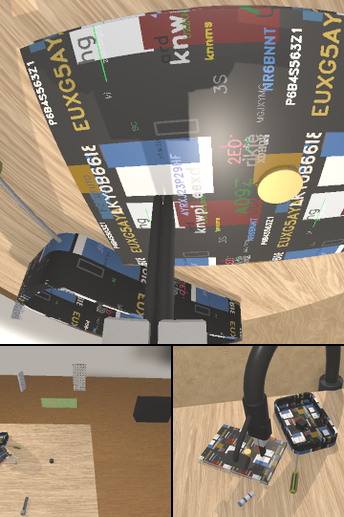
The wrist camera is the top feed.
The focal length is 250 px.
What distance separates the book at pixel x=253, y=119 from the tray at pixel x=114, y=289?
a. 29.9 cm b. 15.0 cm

b. 15.0 cm

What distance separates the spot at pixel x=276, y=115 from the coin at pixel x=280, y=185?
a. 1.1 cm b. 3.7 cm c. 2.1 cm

b. 3.7 cm

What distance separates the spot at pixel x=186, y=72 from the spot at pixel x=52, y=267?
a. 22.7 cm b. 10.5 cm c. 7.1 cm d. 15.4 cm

d. 15.4 cm

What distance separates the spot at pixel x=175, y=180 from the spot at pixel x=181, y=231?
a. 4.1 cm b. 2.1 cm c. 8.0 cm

a. 4.1 cm

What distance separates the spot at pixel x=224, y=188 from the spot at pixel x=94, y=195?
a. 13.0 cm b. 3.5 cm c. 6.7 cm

c. 6.7 cm

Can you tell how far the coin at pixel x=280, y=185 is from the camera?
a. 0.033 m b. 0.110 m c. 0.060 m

b. 0.110 m

